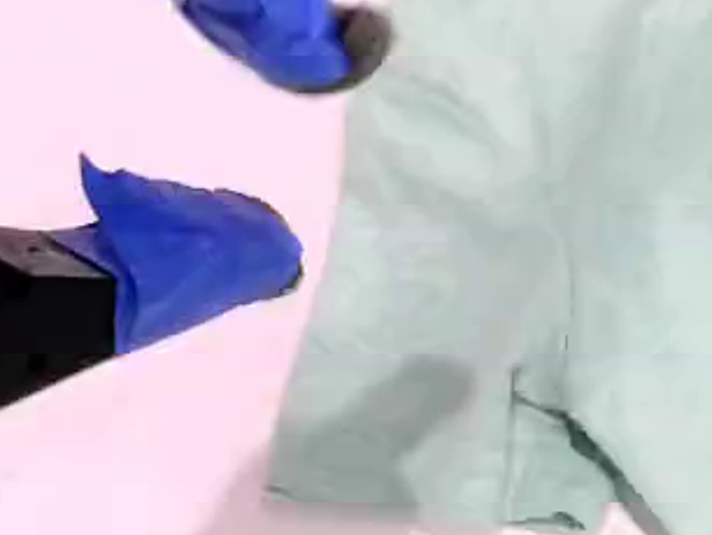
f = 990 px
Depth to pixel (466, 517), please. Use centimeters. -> I'd estimate 17.9cm.
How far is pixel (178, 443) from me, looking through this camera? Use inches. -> The depth is 8.6in.
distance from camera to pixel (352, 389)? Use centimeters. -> Approximately 20.1cm.
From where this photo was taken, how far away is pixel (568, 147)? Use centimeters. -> 19.7cm, roughly.
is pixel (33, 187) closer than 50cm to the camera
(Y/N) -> Y.
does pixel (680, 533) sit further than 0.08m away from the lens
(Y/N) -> Y.
